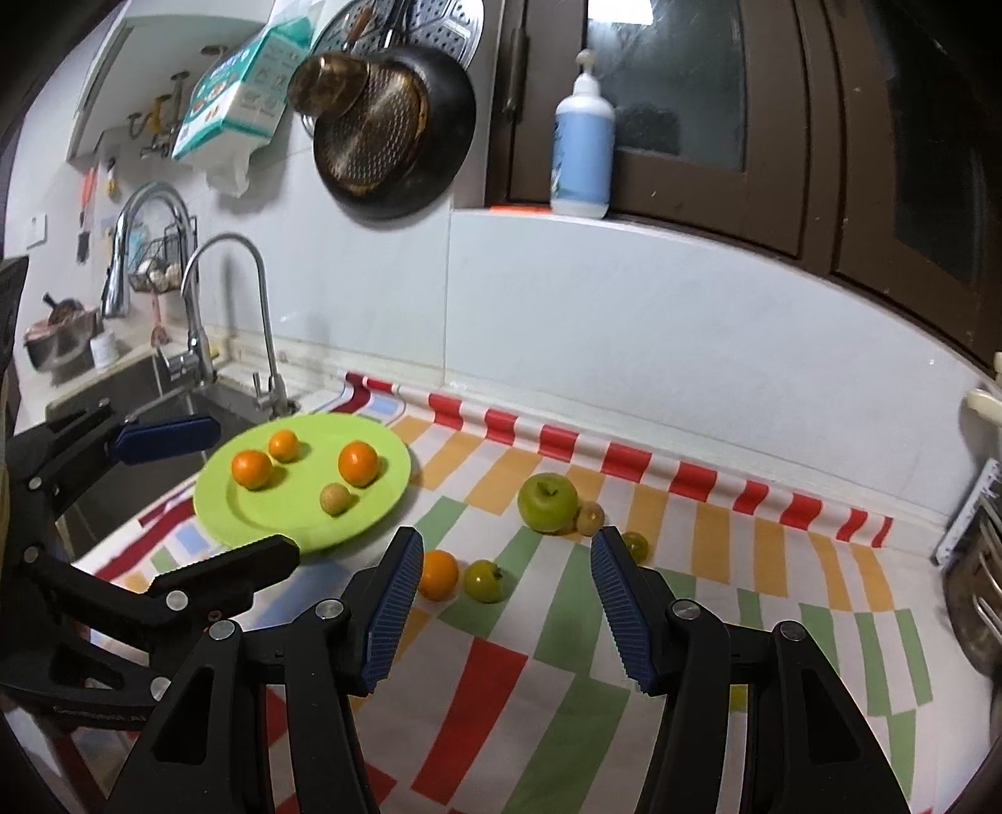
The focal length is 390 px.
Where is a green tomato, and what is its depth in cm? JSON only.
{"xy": [481, 580], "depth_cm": 24.2}
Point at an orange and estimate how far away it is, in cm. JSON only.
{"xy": [356, 462], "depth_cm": 32.1}
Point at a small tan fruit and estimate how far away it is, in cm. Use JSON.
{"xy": [335, 498], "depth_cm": 29.2}
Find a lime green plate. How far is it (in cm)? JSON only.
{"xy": [238, 515], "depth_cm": 27.3}
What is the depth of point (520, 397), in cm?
42.3
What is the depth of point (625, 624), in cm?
8.4
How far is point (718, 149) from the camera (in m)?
0.281
